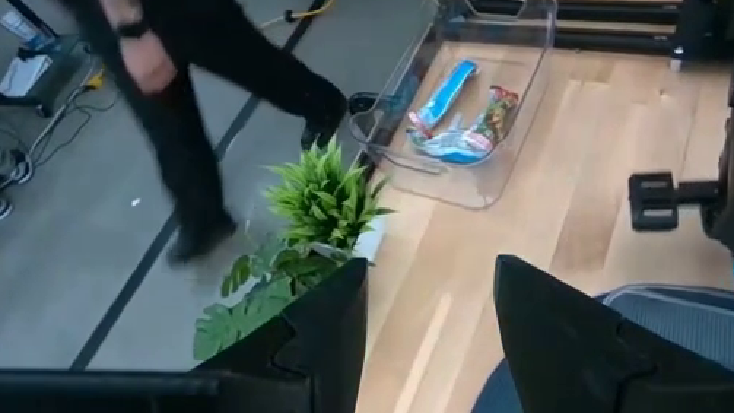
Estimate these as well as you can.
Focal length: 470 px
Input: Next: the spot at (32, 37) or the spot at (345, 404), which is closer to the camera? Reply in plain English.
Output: The spot at (345, 404) is the nearer one.
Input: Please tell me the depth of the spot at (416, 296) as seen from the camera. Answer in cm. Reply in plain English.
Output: Depth: 51.3 centimetres.
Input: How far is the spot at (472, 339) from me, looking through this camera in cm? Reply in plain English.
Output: Estimated at 47.1 centimetres.
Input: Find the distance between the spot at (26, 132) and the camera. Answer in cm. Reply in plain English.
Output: 268.7 centimetres from the camera.
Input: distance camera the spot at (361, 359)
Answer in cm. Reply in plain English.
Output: I'd say 9.2 centimetres.
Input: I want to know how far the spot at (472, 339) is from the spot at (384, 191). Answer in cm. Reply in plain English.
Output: roughly 21.5 centimetres
